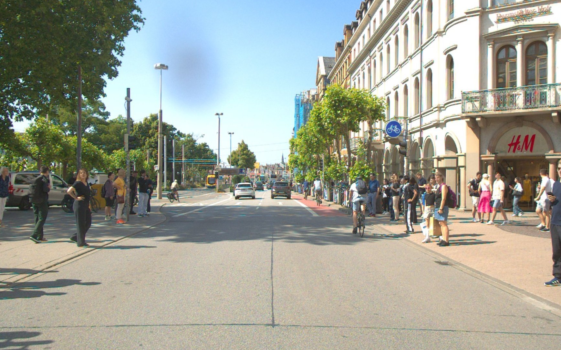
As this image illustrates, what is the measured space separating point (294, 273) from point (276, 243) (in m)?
4.19

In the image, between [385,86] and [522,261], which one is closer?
[522,261]

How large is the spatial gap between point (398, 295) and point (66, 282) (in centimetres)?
494

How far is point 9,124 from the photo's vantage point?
20.1 metres

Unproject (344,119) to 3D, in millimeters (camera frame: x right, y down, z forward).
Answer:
(4199, -3494, 34029)

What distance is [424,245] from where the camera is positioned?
13271 millimetres

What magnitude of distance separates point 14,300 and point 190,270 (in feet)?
9.35

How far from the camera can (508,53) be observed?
24.6 meters

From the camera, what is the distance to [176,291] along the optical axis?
23.9 ft

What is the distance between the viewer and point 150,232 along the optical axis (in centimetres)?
1510

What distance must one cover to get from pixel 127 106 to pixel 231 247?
8.83 m

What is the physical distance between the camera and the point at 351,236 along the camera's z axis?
15.0 m

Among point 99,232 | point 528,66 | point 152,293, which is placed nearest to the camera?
point 152,293

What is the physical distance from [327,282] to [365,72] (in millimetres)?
42692

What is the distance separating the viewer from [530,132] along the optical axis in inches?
1029

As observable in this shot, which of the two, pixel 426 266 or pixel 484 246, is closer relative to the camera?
pixel 426 266

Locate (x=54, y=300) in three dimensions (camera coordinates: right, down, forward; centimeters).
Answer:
(-290, 153, 669)

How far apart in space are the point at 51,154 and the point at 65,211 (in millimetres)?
15846

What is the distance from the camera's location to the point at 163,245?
12184 millimetres

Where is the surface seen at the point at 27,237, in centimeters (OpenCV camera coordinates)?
(-654, 155, 1354)

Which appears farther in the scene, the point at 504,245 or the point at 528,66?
the point at 528,66

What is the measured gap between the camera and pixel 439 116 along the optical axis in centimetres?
2820

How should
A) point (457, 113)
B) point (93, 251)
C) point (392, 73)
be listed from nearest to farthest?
1. point (93, 251)
2. point (457, 113)
3. point (392, 73)
